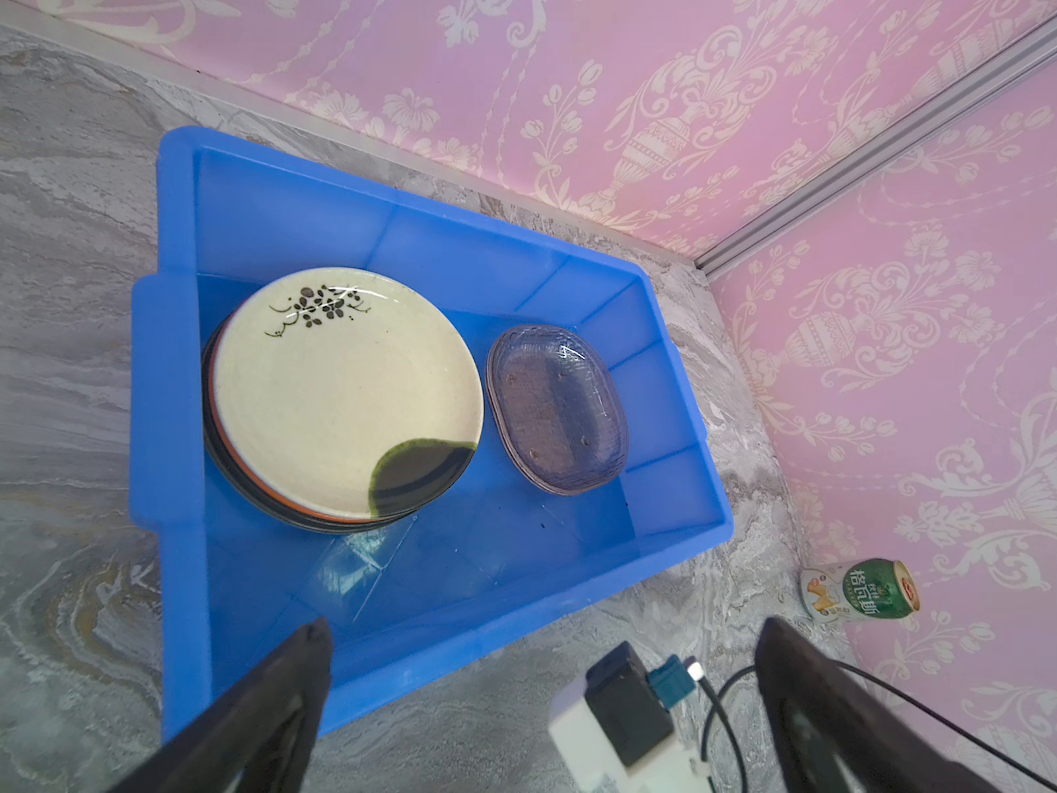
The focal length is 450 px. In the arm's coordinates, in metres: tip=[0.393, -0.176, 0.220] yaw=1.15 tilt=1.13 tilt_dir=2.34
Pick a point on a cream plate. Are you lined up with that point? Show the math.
Cream plate: pixel (343, 378)
Spot straight below the gripper: (292, 662)
Error right in the picture ≈ -0.015 m, ignoring height (the point only appears right of the landing spot because of the viewpoint)
Error up in the picture ≈ 0.141 m
Picture right, in the arm's axes = (cos(yaw), sin(yaw)) = (cos(1.15), sin(1.15)) = (0.408, 0.913)
Picture up, in the arm's axes = (-sin(yaw), cos(yaw)) = (-0.913, 0.408)
Move = error right × picture right + error up × picture up = -0.015 × (0.408, 0.913) + 0.141 × (-0.913, 0.408) = (-0.135, 0.044) m
Goal = tip + move = (0.393, -0.176) + (-0.135, 0.044) = (0.258, -0.132) m
Length of the move = √((-0.135)² + 0.044²) = 0.142 m
Lined up (within 0.02 m)? 0.142 ≥ 0.02, so no
